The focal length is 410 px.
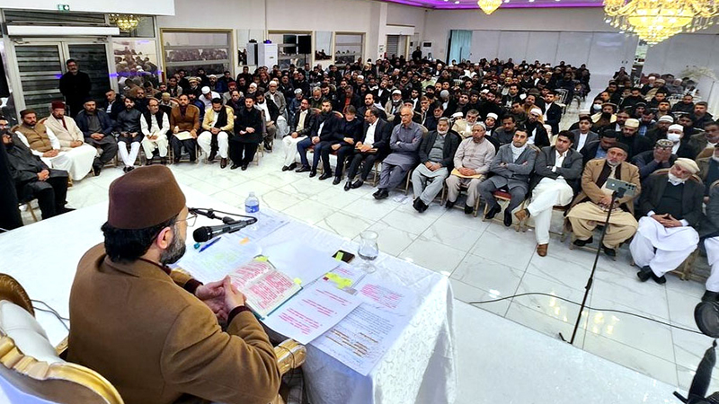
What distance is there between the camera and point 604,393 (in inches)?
92.8

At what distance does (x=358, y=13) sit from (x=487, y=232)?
1232 cm

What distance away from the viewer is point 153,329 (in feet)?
3.65

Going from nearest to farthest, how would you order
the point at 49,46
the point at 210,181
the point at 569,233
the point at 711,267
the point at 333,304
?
the point at 333,304, the point at 711,267, the point at 569,233, the point at 210,181, the point at 49,46

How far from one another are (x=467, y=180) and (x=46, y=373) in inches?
185

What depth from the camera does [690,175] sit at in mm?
4023

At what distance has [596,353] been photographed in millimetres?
2852

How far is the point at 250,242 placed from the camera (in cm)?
214

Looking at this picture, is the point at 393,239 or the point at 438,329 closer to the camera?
the point at 438,329

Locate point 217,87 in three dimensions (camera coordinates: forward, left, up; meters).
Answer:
(9.44, 3.26, 2.62)

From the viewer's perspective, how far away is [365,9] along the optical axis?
14984 millimetres

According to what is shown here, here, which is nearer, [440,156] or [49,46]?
[440,156]

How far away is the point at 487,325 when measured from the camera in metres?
2.92

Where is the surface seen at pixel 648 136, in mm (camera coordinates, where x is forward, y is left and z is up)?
(6051, -4237, 956)

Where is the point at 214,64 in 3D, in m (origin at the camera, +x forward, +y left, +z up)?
(10.59, 3.73, 3.54)

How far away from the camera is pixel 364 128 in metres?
6.19

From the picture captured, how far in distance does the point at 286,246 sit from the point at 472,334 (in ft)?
4.95

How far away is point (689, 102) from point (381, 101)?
234 inches

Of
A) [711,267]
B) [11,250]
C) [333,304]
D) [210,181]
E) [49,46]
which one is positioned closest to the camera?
[333,304]

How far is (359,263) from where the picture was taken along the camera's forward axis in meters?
2.04

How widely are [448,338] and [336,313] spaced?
23.9 inches

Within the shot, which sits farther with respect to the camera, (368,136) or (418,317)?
(368,136)

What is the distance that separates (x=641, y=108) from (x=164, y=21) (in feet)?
30.9
